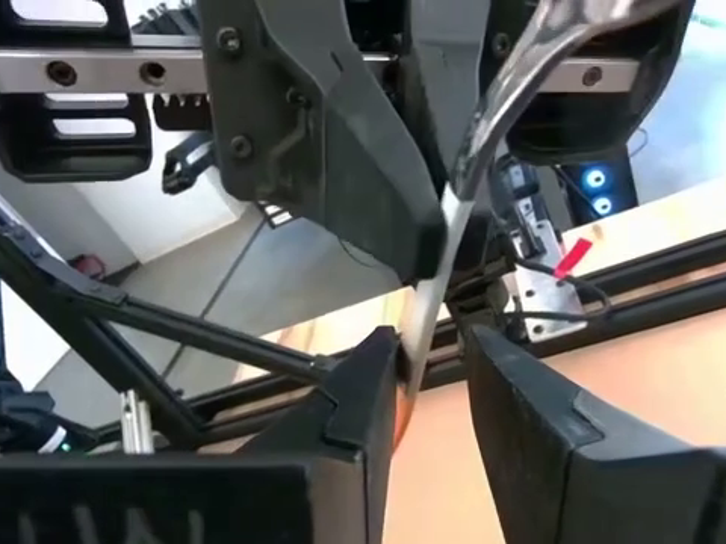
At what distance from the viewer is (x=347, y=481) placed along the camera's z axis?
0.148ft

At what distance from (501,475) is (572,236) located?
1.523ft

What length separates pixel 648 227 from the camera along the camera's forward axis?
45.1 centimetres

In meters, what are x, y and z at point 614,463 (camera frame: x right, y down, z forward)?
(0.028, 0.021, 0.052)

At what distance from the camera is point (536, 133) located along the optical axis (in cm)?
16.4

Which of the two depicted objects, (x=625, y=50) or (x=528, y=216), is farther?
(x=528, y=216)

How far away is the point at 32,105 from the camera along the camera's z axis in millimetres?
139

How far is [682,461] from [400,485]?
1.220ft

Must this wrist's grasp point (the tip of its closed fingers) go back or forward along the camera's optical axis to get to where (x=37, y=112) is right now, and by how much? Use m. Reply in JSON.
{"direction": "forward", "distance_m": 0.033}

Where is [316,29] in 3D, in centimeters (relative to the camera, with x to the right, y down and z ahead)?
(-0.9, -5.0, 10.1)

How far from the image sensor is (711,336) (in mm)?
336

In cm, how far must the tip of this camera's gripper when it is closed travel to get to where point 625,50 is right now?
11.3

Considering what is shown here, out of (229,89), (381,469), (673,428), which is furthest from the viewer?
(673,428)

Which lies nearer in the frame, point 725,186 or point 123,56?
point 123,56

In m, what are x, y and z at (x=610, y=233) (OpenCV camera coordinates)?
(0.246, -0.038, 0.471)

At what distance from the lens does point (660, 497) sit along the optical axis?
4.2 cm

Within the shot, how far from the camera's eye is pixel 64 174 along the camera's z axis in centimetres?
14.6

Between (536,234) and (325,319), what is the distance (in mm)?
302

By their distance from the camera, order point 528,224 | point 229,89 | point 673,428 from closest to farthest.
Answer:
point 229,89 < point 673,428 < point 528,224

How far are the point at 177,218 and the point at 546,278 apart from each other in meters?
4.489

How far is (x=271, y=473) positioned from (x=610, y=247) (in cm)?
48.6

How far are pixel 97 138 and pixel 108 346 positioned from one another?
395 millimetres

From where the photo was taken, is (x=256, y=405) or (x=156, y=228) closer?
(x=256, y=405)

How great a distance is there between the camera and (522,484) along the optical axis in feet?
0.242

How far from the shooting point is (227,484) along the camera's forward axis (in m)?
0.034

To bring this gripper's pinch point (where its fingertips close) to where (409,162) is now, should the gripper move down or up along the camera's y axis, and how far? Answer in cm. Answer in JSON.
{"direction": "up", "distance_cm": 4.1}

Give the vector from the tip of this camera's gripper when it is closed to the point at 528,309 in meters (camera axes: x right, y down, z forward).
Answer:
(0.122, 0.013, 0.296)
